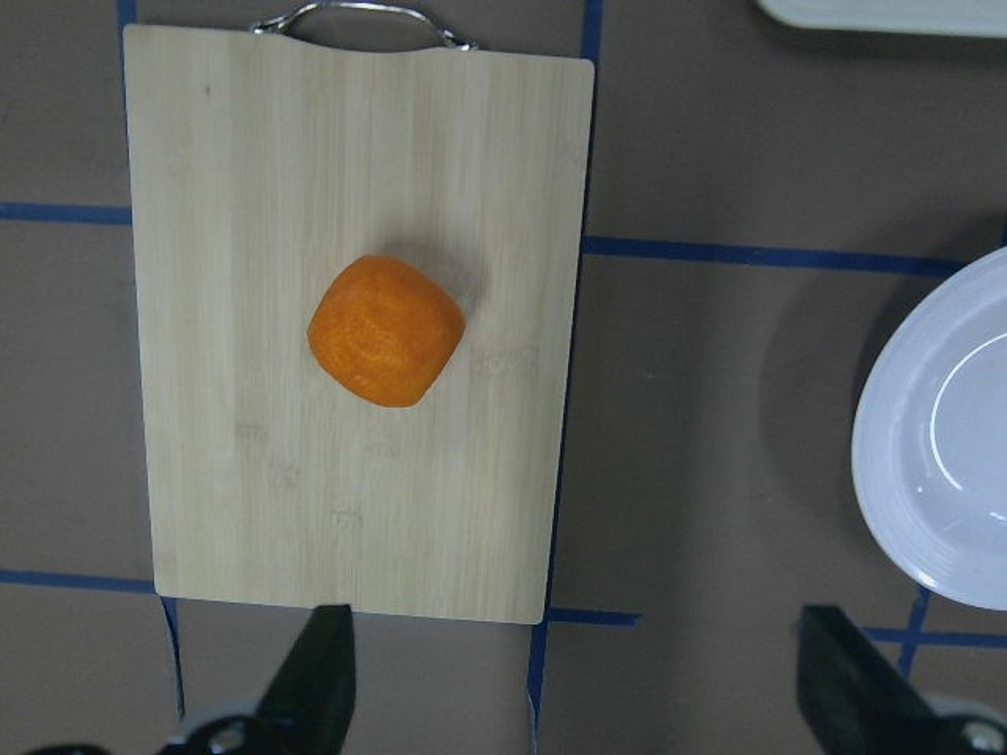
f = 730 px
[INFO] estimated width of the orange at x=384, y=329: 2.5 inches
